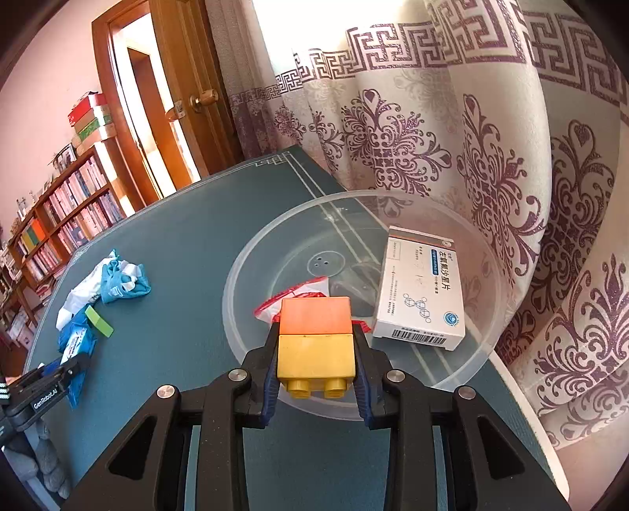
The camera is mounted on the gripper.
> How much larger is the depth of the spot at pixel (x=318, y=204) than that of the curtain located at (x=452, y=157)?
6.9 cm.
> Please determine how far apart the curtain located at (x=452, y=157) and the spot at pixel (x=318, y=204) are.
Roughly 15.2 cm.
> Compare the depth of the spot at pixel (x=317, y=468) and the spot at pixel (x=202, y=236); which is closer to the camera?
the spot at pixel (x=317, y=468)
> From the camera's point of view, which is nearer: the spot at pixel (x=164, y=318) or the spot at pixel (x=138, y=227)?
The nearer one is the spot at pixel (x=164, y=318).
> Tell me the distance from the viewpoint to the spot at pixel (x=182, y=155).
Roughly 207.9 cm.
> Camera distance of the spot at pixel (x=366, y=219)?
Roughly 26.8 cm from the viewpoint.
